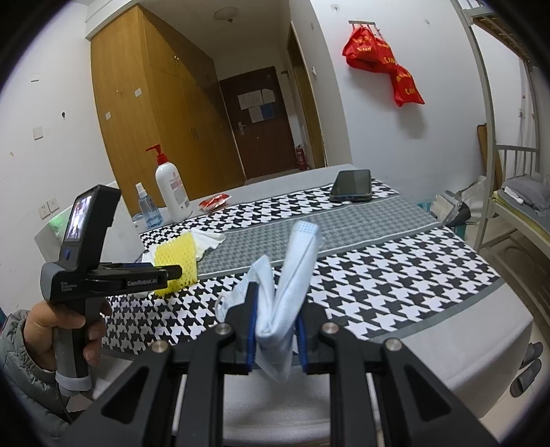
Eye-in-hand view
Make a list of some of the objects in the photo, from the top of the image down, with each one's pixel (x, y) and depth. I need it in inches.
1. red plastic bag: [405, 90]; 36.1 in
2. red fire extinguisher: [302, 164]; 143.1 in
3. white pump bottle: [169, 181]; 17.1 in
4. black smartphone: [353, 185]; 14.9 in
5. red plastic packet: [208, 205]; 18.3 in
6. white cloth: [203, 240]; 12.9 in

